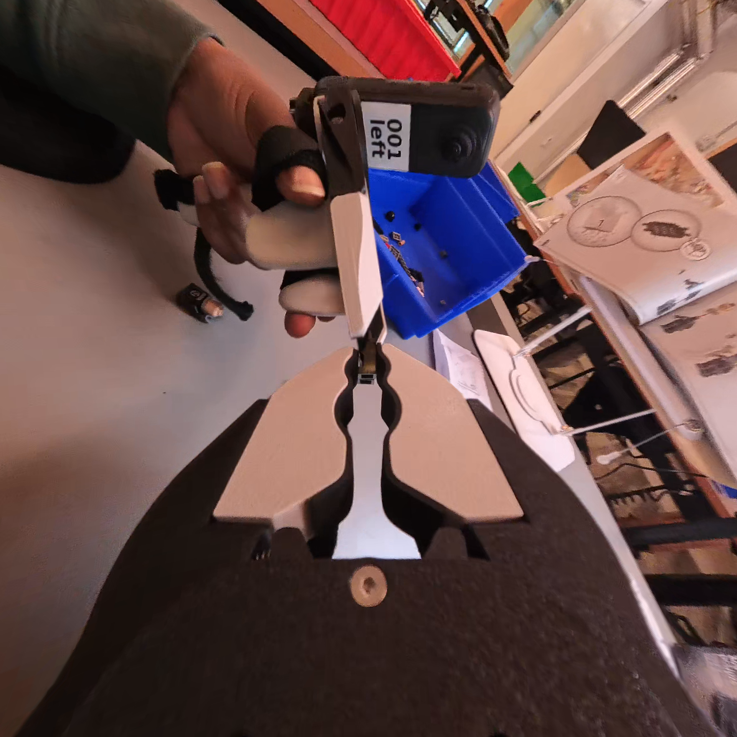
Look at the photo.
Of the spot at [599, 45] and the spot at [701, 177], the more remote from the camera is the spot at [599, 45].
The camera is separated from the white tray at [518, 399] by 0.45 m.
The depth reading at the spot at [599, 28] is 3.76 m.
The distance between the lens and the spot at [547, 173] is 4.52 m.
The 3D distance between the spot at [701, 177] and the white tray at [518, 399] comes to 0.31 m.
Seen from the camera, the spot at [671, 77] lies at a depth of 3.51 m.
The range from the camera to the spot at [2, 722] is 0.10 m.
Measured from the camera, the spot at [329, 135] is 0.13 m away.
